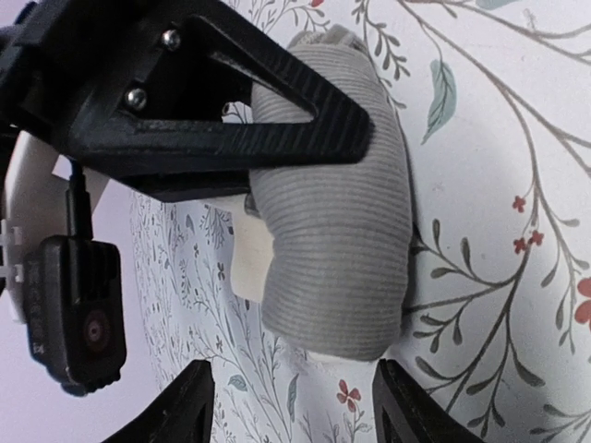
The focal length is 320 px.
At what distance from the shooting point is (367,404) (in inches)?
4.38

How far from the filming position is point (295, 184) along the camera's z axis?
0.268ft

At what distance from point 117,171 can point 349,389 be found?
0.12m

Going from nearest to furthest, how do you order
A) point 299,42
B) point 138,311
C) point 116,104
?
1. point 116,104
2. point 299,42
3. point 138,311

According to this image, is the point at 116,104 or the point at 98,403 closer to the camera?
the point at 116,104

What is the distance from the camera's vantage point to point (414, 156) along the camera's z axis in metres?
0.10

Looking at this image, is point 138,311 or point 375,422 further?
point 138,311

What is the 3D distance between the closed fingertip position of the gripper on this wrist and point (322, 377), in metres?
0.05

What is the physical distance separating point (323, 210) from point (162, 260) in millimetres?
345

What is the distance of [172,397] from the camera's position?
0.07 meters

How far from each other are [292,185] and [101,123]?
0.06 metres

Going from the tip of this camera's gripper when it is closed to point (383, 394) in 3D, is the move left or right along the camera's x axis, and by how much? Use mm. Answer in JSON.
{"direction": "right", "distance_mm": 28}

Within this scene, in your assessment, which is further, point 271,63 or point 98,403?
point 98,403

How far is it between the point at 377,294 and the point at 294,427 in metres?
0.13

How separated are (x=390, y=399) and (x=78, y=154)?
0.368 feet

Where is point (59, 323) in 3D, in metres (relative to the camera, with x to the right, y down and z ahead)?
(-0.072, 0.033, 0.075)

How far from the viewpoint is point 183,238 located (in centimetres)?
29.6

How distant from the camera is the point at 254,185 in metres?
0.09

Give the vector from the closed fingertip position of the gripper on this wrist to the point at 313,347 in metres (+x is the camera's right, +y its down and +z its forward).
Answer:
(0.005, -0.019, -0.020)

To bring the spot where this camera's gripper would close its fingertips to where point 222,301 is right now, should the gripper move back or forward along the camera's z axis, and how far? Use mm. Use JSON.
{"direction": "forward", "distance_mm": 129}

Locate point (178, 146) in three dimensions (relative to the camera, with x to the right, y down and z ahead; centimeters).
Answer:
(-2.9, -1.8, 7.5)

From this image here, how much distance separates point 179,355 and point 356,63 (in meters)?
0.36

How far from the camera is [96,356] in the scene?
0.287ft

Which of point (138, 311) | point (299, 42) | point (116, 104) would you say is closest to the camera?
point (116, 104)

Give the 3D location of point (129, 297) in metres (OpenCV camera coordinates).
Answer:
(-0.324, 0.160, 0.555)

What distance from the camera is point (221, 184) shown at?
10.3cm

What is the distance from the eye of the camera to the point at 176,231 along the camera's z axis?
313 mm
